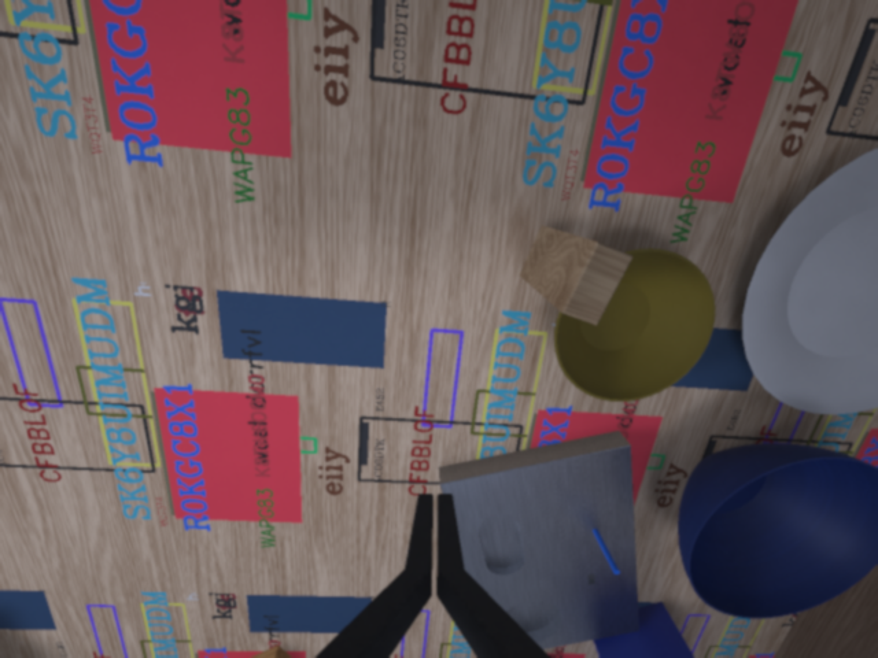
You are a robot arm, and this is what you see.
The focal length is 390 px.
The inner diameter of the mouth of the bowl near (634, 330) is 93 millimetres.
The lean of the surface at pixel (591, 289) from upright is 90°.
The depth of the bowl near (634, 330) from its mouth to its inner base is 24 millimetres.
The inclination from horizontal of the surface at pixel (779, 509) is 49°.
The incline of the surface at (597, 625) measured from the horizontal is 0°.
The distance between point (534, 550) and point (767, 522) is 181 millimetres.
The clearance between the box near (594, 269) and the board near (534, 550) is 122 millimetres.
